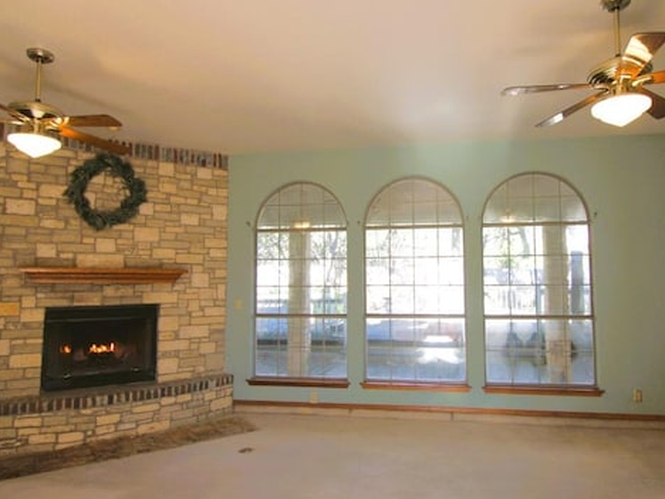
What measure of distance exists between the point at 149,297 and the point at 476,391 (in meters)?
3.61

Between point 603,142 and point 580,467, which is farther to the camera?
point 603,142

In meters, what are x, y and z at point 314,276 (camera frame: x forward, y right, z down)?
(5.42, -0.19, 0.31)

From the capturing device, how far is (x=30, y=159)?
4.74 metres

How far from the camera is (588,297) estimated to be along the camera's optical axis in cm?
457

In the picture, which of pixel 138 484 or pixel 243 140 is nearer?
pixel 138 484

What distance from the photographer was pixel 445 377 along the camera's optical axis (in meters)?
4.95

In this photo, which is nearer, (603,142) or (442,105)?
(442,105)

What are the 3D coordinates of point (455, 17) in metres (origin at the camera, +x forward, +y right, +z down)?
(2.57, 0.71, -1.33)

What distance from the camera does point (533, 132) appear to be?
176 inches

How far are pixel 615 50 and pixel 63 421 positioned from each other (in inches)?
214

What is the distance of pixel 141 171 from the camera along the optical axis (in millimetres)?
5184

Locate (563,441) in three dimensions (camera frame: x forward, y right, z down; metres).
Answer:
(4.08, 2.15, 1.78)

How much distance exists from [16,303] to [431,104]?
4.21m

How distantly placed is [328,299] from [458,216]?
5.72 feet

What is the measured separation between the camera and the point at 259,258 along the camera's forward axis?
559 cm

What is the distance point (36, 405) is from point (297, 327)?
2509 mm

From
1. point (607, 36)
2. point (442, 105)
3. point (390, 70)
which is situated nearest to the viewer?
point (607, 36)

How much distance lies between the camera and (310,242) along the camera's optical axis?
5456 millimetres

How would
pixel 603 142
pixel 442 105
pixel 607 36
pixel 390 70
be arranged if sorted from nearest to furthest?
pixel 607 36 → pixel 390 70 → pixel 442 105 → pixel 603 142

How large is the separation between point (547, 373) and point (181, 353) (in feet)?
13.0

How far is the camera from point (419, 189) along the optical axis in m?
5.13

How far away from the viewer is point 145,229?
5.16 meters
